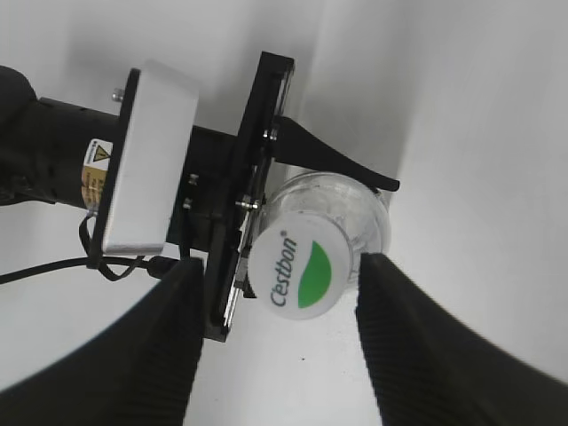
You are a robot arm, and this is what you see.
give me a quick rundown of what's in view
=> A clear bottle with a white and green cap marked C'estbon is seen from above, near the middle of a plain light grey surface. A black robot arm or gripper assembly with a white panel and a yellow warning label comes in from the left, next to the bottle. Two dark, blurry gripper fingers stick up from the bottom edge on either side of the cap.
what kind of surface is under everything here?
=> plain light grey surface
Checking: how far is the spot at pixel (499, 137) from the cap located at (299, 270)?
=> Approximately 20.4 centimeters.
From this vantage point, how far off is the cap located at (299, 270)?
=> Approximately 12.7 centimeters.
